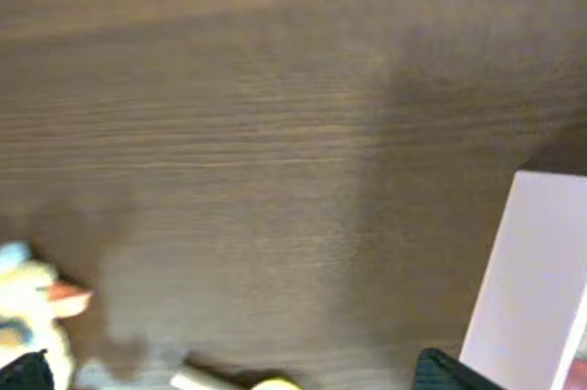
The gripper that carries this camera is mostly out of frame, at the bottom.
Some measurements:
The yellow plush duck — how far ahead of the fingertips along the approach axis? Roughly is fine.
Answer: Estimated 19 centimeters.
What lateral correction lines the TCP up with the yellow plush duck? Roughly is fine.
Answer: Something like 15 centimeters left.
